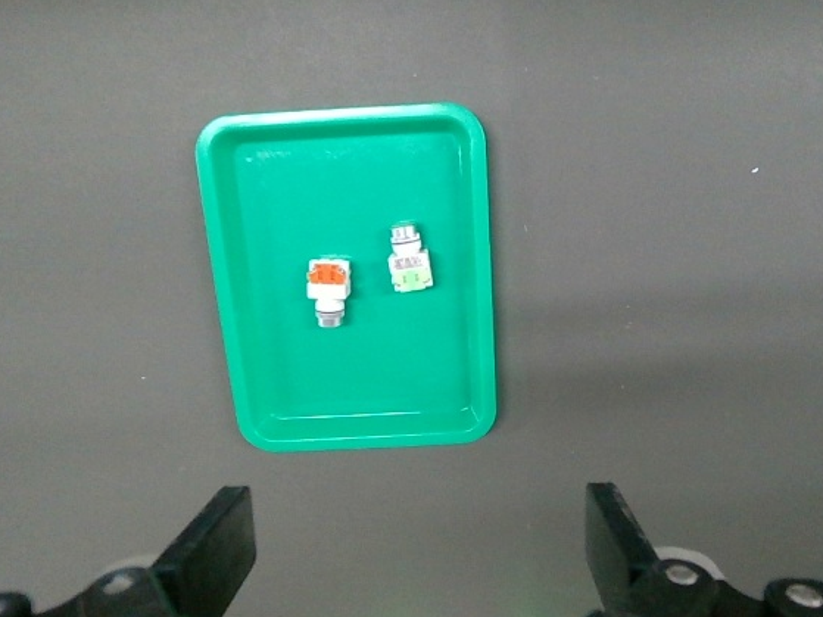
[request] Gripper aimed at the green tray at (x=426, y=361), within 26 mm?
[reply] No.
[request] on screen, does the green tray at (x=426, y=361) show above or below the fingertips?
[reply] Above.
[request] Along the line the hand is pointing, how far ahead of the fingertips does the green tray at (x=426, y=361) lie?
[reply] Approx. 425 mm.
